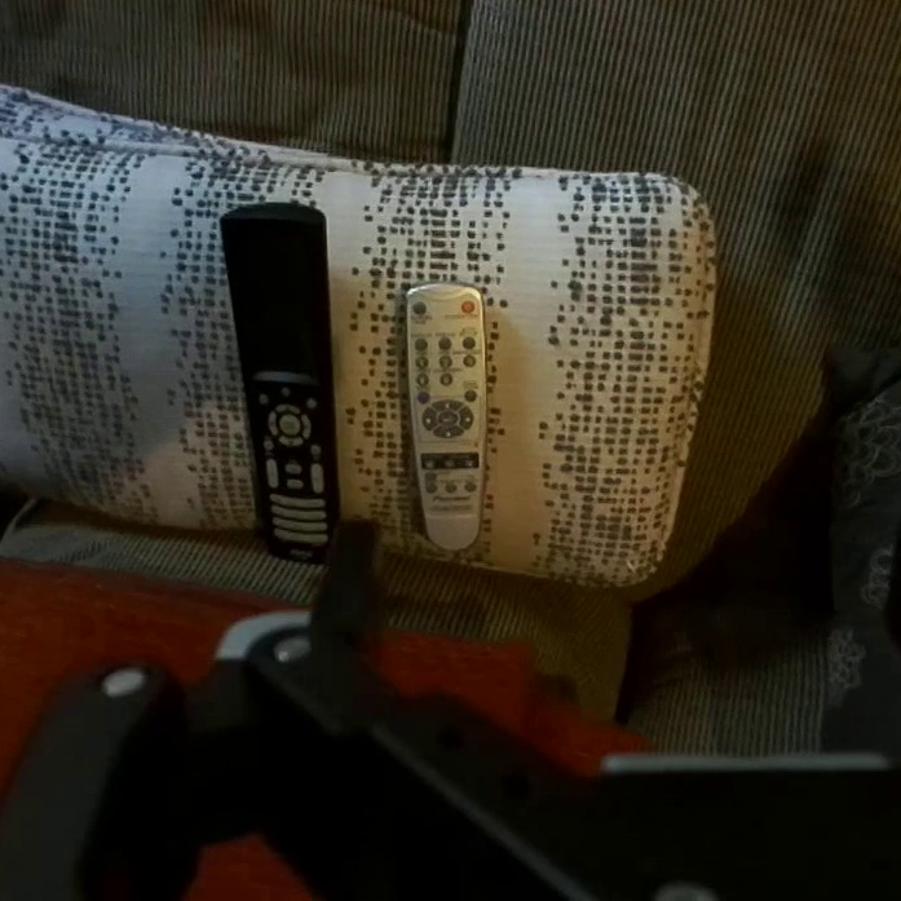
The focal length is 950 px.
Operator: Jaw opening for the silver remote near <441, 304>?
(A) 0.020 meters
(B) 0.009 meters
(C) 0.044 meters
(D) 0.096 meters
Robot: (C) 0.044 meters
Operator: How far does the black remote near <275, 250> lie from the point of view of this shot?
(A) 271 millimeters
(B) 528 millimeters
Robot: (B) 528 millimeters
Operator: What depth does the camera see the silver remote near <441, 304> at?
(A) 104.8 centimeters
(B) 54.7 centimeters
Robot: (B) 54.7 centimeters
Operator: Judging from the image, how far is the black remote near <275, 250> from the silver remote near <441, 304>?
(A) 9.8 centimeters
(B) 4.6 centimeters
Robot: (A) 9.8 centimeters
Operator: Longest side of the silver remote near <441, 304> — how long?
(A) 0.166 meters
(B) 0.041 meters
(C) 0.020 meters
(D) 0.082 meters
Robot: (A) 0.166 meters
